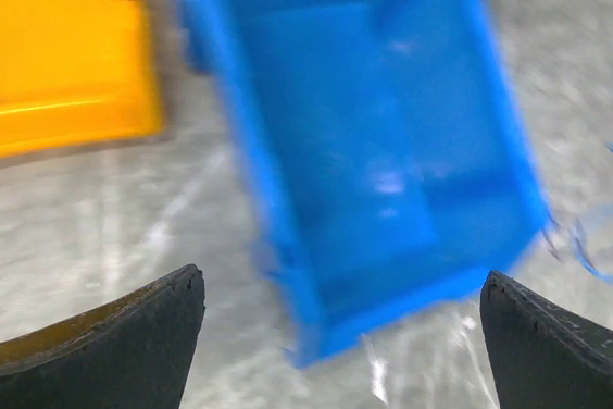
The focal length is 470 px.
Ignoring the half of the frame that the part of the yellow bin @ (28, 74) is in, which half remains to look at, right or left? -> right
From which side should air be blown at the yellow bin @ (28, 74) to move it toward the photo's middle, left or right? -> left
